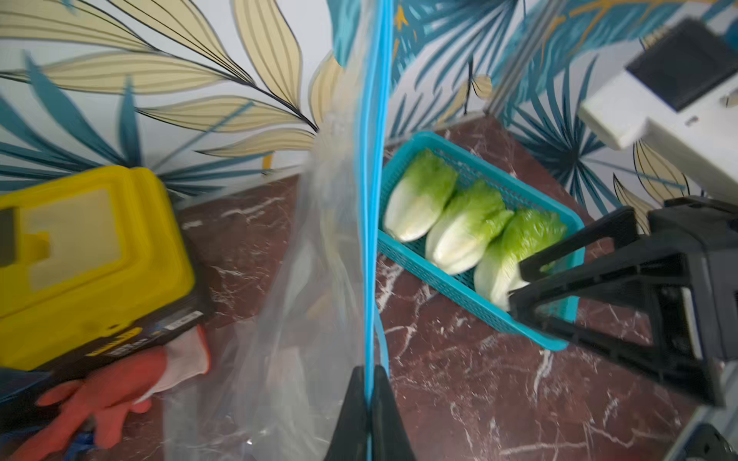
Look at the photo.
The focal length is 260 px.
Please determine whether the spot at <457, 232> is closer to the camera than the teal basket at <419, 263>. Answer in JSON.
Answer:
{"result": false}
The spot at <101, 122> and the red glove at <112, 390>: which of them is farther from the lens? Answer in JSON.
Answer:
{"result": "spot at <101, 122>"}
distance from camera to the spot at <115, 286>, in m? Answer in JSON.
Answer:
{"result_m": 0.243}
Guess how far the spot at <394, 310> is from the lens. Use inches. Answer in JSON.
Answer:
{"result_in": 17.7}
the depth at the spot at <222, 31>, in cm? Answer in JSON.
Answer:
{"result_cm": 34.7}
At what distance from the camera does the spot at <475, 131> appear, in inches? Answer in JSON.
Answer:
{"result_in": 28.6}
